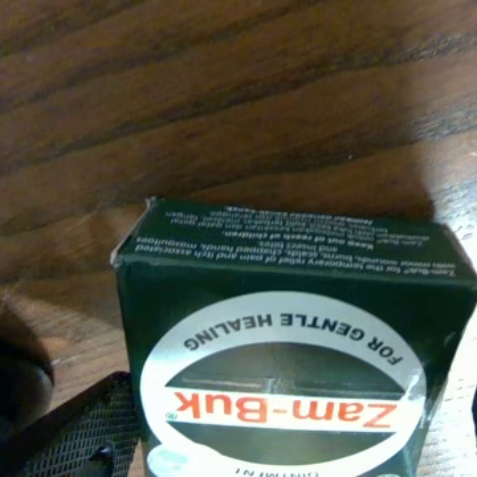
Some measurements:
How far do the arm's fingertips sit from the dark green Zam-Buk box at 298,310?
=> Estimated at 3.1 cm.
